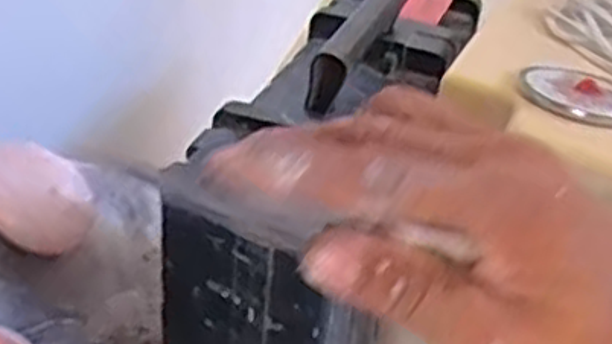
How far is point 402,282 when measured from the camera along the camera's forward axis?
0.848 feet

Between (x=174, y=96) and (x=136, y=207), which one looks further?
(x=174, y=96)

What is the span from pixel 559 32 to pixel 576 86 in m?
0.151

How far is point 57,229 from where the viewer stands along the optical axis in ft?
0.924

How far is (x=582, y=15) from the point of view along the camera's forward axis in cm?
83.5

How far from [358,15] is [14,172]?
21.11 inches

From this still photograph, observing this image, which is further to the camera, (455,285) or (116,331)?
(116,331)

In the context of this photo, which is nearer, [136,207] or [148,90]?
[136,207]

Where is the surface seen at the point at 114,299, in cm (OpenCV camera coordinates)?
(-6.2, 4.1, 30.5)

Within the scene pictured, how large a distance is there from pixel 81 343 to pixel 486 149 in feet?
0.436

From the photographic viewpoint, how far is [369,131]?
0.864ft

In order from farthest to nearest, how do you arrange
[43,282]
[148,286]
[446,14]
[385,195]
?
[446,14] > [148,286] > [43,282] > [385,195]

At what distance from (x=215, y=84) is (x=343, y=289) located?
5.818 ft

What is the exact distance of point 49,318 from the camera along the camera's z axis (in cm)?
28.0

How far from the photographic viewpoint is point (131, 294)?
1.025 feet

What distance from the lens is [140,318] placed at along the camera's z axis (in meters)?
0.311

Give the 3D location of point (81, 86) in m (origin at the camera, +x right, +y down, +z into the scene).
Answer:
(-0.497, -0.190, 2.099)

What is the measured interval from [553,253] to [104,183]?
15.6 cm

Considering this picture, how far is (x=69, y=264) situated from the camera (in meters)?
0.294

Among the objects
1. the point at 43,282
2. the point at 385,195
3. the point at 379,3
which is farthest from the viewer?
the point at 379,3

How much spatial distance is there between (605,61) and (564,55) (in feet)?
0.117

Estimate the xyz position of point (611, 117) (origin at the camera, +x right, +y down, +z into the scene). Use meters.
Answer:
(0.211, -0.037, 0.657)

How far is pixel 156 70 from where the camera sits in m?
2.056
